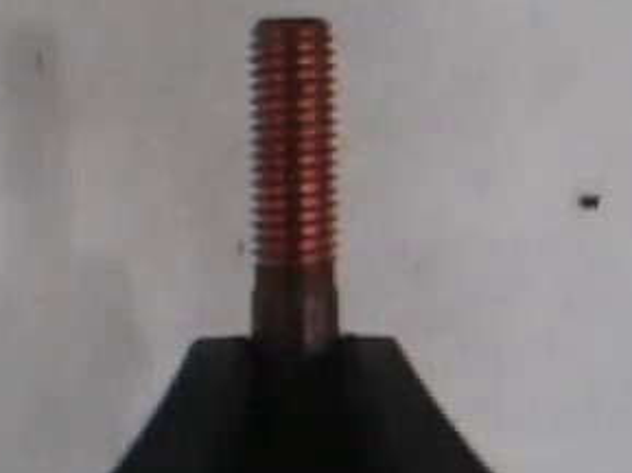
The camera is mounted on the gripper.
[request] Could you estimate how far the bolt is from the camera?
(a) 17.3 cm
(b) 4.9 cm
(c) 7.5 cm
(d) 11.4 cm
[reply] (d) 11.4 cm
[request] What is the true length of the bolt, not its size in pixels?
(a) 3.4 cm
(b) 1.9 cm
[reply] (a) 3.4 cm
